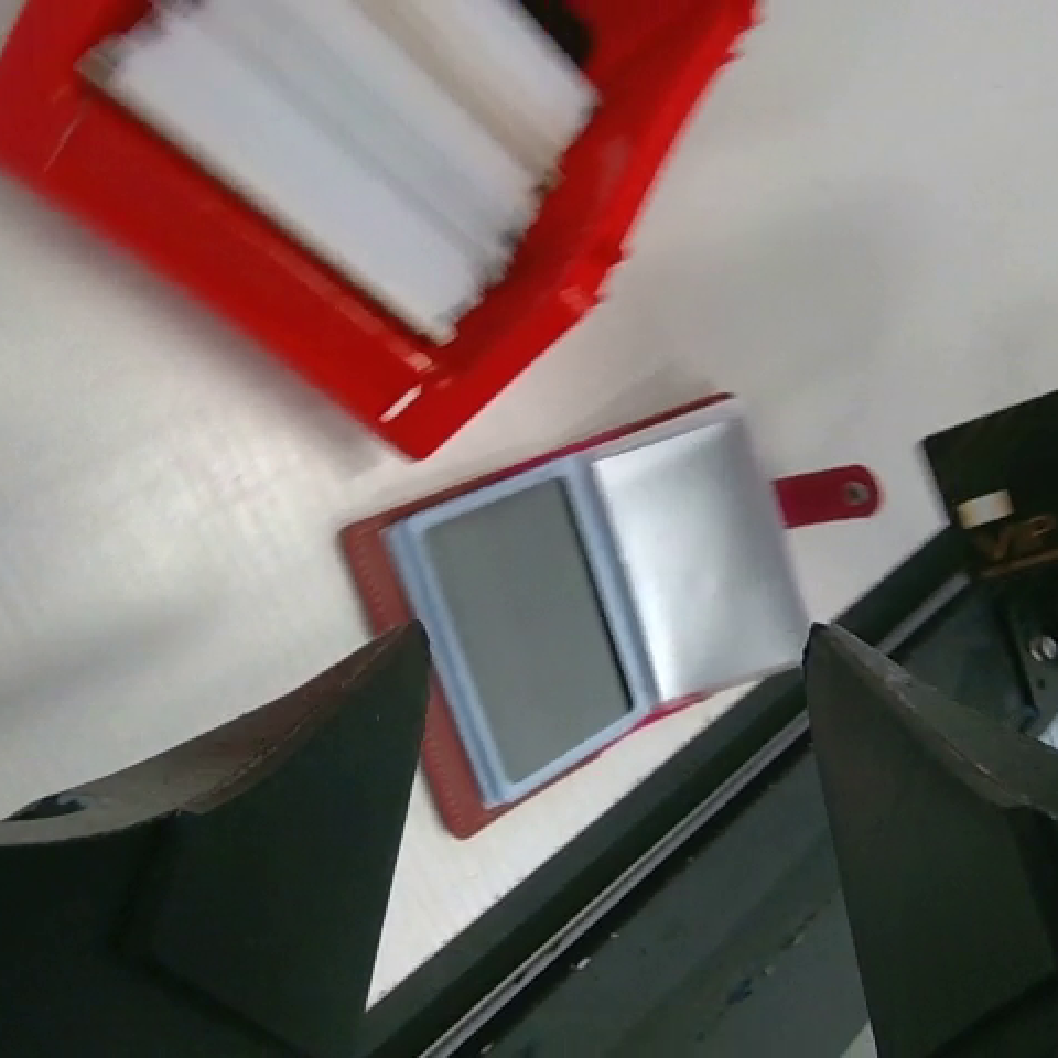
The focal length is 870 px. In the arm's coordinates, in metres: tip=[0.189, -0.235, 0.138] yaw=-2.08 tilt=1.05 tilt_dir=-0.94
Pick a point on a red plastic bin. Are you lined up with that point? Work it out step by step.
Red plastic bin: at (38, 122)
Spot straight below the gripper: (359, 600)
Gap right in the picture: about -0.081 m
Gap up in the picture: about 0.104 m
Picture right, in the arm's axes = (cos(yaw), sin(yaw)) = (cos(-2.08), sin(-2.08)) = (-0.487, -0.873)
Picture up, in the arm's axes = (-sin(yaw), cos(yaw)) = (0.873, -0.487)
Move = gap right * picture right + gap up * picture up = -0.081 * (-0.487, -0.873) + 0.104 * (0.873, -0.487) = (0.130, 0.020) m
Goal = tip + move = (0.189, -0.235) + (0.130, 0.020) = (0.319, -0.215) m
Length of the move = sqrt(0.130^2 + 0.020^2) = 0.132 m
Lined up (within 0.02 m)? 0.132 >= 0.02, so no
